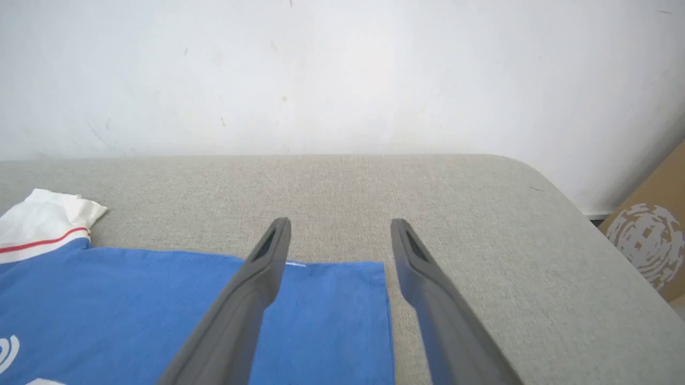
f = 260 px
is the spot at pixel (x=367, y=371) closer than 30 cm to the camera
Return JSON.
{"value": true}
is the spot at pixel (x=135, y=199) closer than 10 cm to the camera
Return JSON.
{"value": false}
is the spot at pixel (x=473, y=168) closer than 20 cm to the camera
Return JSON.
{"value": false}
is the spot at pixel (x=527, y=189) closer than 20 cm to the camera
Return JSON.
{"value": false}
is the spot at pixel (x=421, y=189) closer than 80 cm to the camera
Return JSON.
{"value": true}
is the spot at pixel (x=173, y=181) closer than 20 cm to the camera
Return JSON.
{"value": false}
